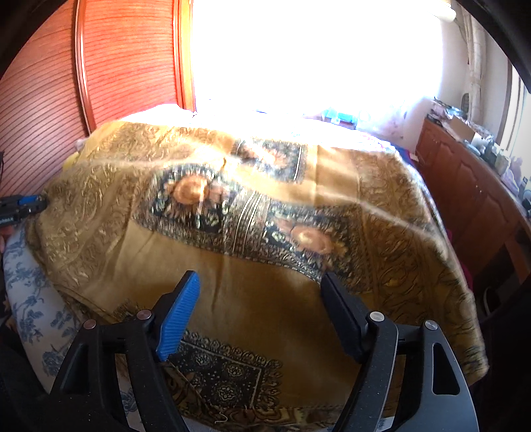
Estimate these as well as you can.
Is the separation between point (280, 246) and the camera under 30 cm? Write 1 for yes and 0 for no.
1

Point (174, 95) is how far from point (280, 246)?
Roughly 134.1 cm

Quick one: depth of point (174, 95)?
Roughly 103.7 cm

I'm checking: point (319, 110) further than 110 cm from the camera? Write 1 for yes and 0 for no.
1

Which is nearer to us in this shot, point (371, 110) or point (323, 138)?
Point (323, 138)

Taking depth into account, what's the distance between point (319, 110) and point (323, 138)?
Roughly 93.8 cm

